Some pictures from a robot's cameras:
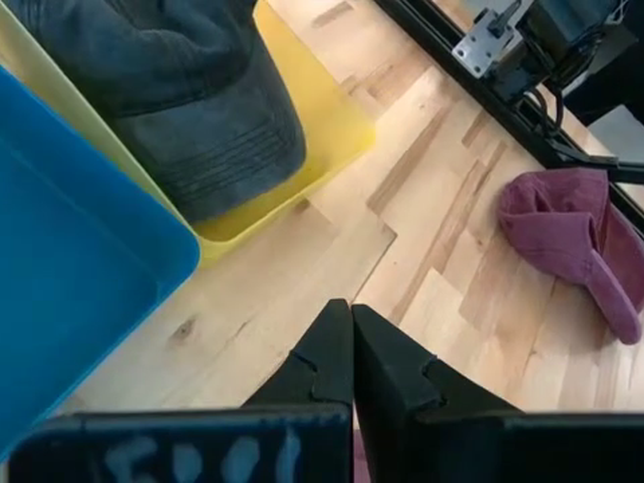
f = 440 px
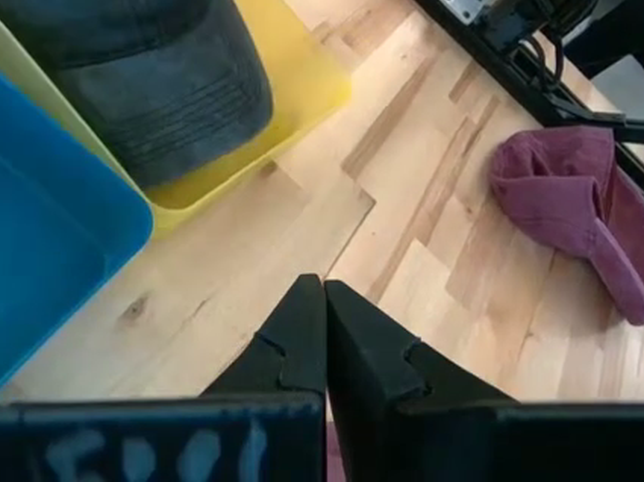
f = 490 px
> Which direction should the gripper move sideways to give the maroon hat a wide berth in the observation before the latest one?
Left
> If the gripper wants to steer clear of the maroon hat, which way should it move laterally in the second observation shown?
Left
